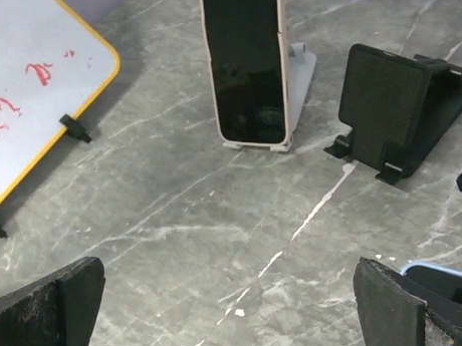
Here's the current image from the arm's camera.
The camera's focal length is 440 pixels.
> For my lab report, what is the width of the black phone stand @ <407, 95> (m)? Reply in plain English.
A grasp on the black phone stand @ <407, 95> requires a jaw opening of about 0.097 meters.
